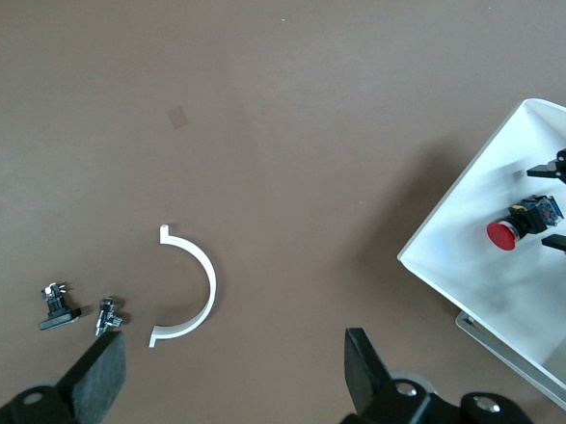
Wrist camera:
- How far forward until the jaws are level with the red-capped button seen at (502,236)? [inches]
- Something like 11.1 in.
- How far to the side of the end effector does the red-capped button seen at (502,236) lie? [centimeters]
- 30.2 cm right to line up with the red-capped button seen at (502,236).
